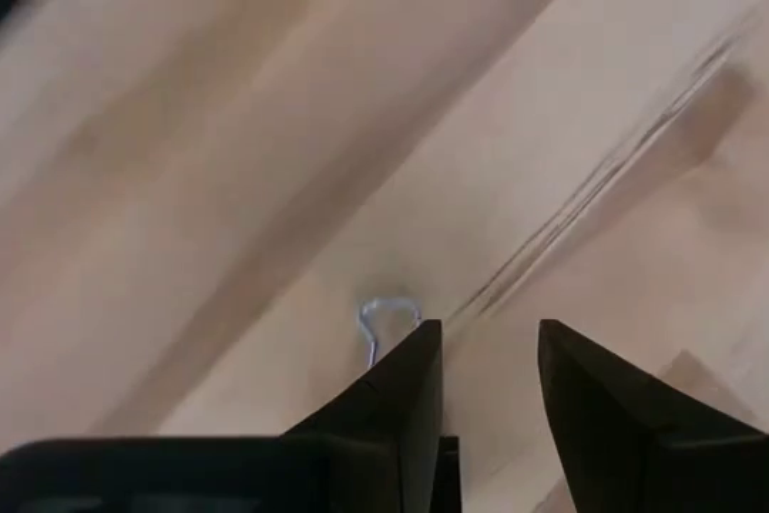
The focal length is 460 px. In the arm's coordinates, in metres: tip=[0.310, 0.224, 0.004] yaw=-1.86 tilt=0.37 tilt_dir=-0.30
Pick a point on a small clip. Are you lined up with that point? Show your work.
Small clip: at (383, 321)
Where the gripper would land: (495, 330)
Error right in the image ≈ -0.029 m
Error up in the image ≈ 0.002 m
Image right, in the arm's axes = (cos(yaw), sin(yaw)) = (cos(-1.86), sin(-1.86)) = (-0.285, -0.958)
Image up, in the arm's axes = (-sin(yaw), cos(yaw)) = (0.958, -0.285)
Move = error right * image right + error up * image up = -0.029 * (-0.285, -0.958) + 0.002 * (0.958, -0.285) = (0.010, 0.027) m
Goal = tip + move = (0.310, 0.224) + (0.010, 0.027) = (0.320, 0.251) m
Distance to move = sqrt(0.010^2 + 0.027^2) = 0.029 m
Lined up (within 0.02 m)? 0.029 >= 0.02, so no
